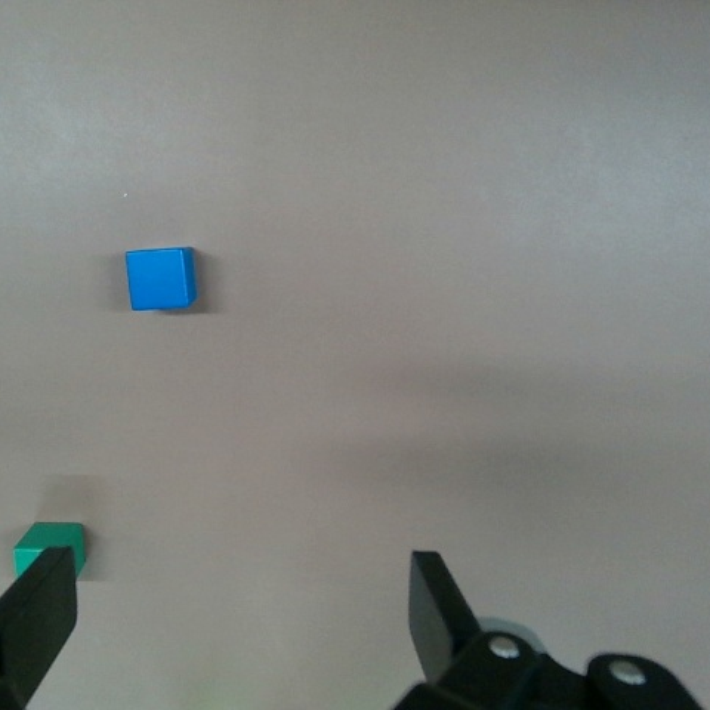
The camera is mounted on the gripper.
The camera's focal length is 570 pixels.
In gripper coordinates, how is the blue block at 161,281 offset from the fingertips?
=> 9 cm left, 9 cm up and 33 cm forward
